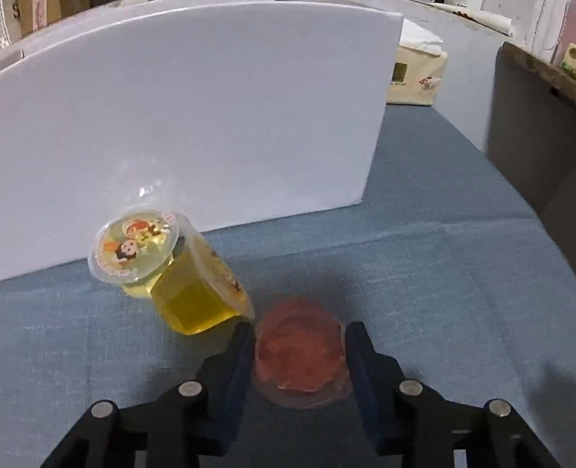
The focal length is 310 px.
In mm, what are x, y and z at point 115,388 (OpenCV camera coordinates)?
(-78, 67, 107)

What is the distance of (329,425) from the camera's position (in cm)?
10.4

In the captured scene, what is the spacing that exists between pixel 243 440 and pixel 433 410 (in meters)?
0.08

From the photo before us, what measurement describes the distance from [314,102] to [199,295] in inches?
3.73

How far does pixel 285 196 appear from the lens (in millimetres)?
167

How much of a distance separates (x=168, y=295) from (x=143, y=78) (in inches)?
3.31

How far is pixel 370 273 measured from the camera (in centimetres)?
15.5

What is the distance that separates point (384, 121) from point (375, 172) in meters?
0.10

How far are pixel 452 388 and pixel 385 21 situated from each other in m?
0.17

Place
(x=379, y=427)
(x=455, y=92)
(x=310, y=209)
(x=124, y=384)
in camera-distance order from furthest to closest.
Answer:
(x=455, y=92) → (x=310, y=209) → (x=124, y=384) → (x=379, y=427)

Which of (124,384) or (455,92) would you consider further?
(455,92)

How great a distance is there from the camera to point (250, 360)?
0.10 meters

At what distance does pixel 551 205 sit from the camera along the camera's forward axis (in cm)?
86.3

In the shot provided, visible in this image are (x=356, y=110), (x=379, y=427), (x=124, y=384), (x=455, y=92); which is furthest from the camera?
(x=455, y=92)

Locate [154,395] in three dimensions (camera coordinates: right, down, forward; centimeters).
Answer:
(-5.8, 6.8, 10.7)

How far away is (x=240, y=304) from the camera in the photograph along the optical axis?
0.402 ft

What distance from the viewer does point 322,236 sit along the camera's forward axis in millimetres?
171

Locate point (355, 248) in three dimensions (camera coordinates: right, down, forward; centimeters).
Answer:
(3.7, 0.8, 16.7)

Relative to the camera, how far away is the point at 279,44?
102 millimetres

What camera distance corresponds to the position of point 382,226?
0.18m

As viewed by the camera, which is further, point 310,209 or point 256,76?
point 310,209
